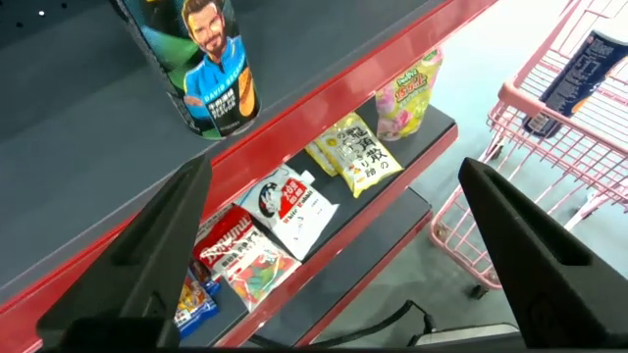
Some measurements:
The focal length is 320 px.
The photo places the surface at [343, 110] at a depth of 0.305 m.
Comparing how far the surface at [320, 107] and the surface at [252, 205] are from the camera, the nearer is the surface at [320, 107].
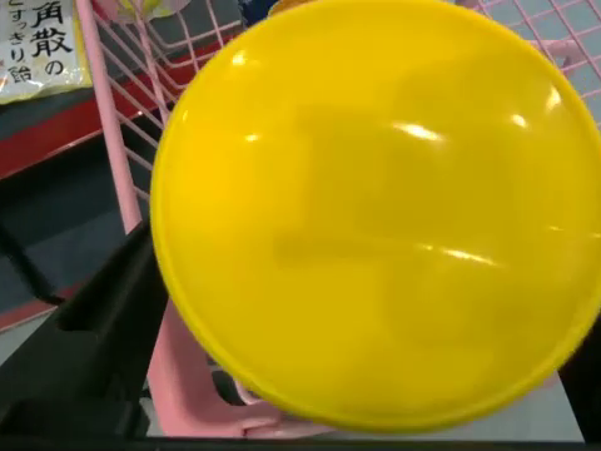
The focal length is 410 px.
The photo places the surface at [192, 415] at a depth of 0.145 m.
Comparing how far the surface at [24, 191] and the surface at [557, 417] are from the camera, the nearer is the surface at [557, 417].
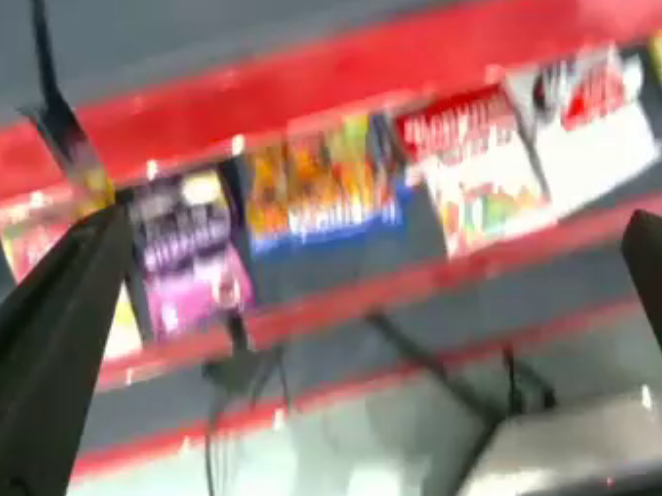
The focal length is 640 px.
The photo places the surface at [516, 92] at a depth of 0.663 m.
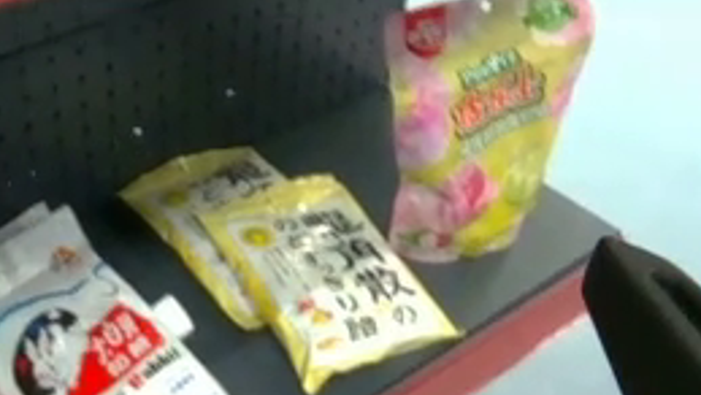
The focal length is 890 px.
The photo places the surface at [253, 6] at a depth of 0.742 m.
